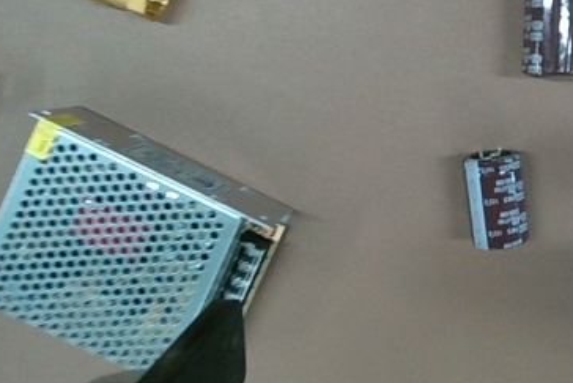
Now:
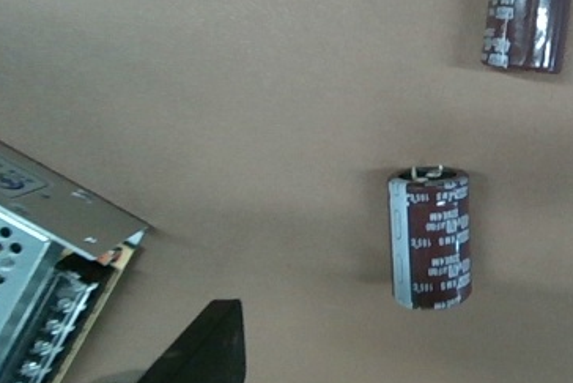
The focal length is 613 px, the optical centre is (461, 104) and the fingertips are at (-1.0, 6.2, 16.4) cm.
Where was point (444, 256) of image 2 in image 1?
[508, 210]
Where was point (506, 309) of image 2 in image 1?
[555, 251]
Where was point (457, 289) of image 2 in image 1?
[519, 233]
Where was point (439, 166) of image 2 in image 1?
[498, 148]
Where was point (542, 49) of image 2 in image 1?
[565, 59]
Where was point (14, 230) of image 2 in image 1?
[217, 213]
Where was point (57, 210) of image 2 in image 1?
[237, 199]
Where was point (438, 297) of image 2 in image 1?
[506, 239]
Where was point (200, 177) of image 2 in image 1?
[327, 171]
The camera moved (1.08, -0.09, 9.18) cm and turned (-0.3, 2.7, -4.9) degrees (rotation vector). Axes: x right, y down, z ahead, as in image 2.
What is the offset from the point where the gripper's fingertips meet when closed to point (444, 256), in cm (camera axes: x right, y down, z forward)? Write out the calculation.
In image 1: (508, 210)
Lens distortion: small
Corrected for the turn = (508, 210) rotated by (0.3, -2.7, 4.9) degrees = (470, 209)
Parallax in y = 209 - 256 = -47 px
Pixels from centre = 209 - 104 = 105 px
Depth = (focal length · move down - pixels from centre · move ahead) / parallax = (613 · (-0.09) - 105 · 9.18) / (-47) = (-55.17 - 963.9) / (-47) = -1019.07 / (-47) = 21.7 cm
Right of the camera = (x - centre x) · depth / focal length = (444 - 461) · 21.7 / 613 = -0.6 cm
Down from the camera = (y - centre y) · depth / focal length = (256 - 104) · 21.7 / 613 = 5.4 cm
From the fingertips = (right, down, depth) - fingertips = (-0.6, 5.4, 21.7) - (-1.0, 6.2, 16.4) = (0.4, -0.8, 5.3) cm
Would the fingertips close on that exact spot? no
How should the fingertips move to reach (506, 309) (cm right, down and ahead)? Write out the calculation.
In image 1: (555, 251)
Lens distortion: small
Corrected for the turn = (555, 251) rotated by (0.3, -2.7, 4.9) degrees = (513, 253)
Parallax in y = 253 - 309 = -56 px
Pixels from centre = 253 - 104 = 149 px
Depth = (focal length · move down - pixels from centre · move ahead) / parallax = (613 · (-0.09) - 149 · 9.18) / (-56) = (-55.17 - 1367.82) / (-56) = -1422.99 / (-56) = 25.4 cm
Right of the camera = (x - centre x) · depth / focal length = (506 - 461) · 25.4 / 613 = 1.9 cm
Down from the camera = (y - centre y) · depth / focal length = (309 - 104) · 25.4 / 613 = 8.5 cm
From the fingertips = (right, down, depth) - fingertips = (1.9, 8.5, 25.4) - (-1.0, 6.2, 16.4) = (2.9, 2.3, 9.0) cm
Would the fingertips close on that exact spot? no
